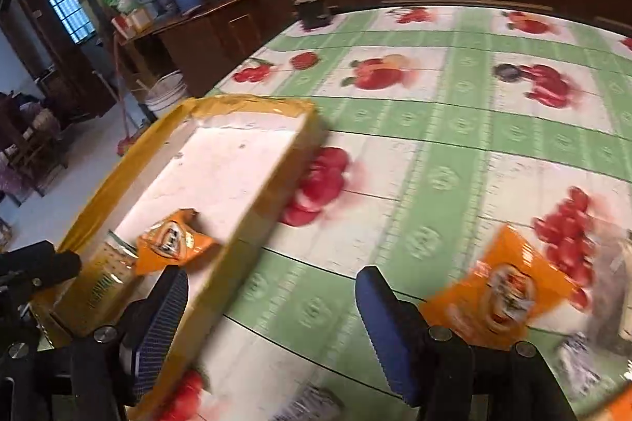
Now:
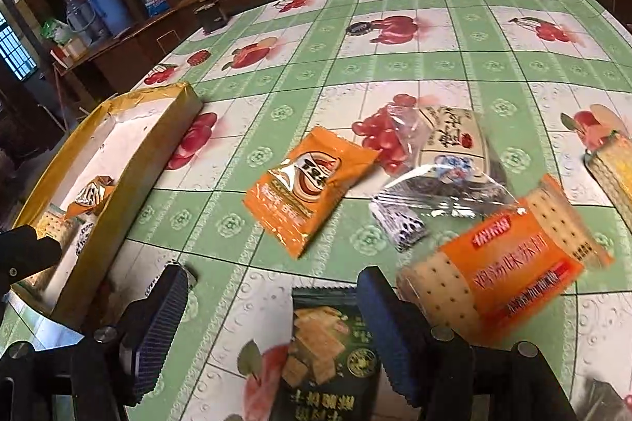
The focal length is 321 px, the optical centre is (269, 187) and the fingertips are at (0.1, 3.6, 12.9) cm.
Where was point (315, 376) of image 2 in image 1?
out of view
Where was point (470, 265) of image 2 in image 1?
out of view
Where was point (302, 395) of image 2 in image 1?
out of view
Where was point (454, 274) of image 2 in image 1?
out of view
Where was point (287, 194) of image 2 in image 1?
[477, 322]
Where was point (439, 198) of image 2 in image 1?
[625, 359]
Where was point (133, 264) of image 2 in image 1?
[239, 359]
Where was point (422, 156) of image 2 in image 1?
[628, 314]
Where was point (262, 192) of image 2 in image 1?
[450, 315]
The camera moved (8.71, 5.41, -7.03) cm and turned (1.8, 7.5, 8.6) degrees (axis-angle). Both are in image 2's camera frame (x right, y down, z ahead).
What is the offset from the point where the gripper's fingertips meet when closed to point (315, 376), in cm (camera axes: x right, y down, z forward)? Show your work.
In image 1: out of view, so can't triangulate
Depth by eye ≈ 13.2 cm
Right of the camera ≈ 2.2 cm
Down from the camera ≈ 9.0 cm
Offset = (right, down, depth) − fingertips = (2.2, 9.0, 13.2) − (0.1, 3.6, 12.9) = (2.1, 5.4, 0.3) cm
If I closed now, would that point be between the fingertips? no
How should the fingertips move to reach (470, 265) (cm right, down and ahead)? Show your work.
In image 1: out of view, so can't triangulate
Depth by eye ≈ 12.6 cm
Right of the camera ≈ 9.5 cm
Down from the camera ≈ 3.6 cm
Offset = (right, down, depth) − fingertips = (9.5, 3.6, 12.6) − (0.1, 3.6, 12.9) = (9.4, 0.0, -0.3) cm
If I closed now, would that point be between the fingertips? no
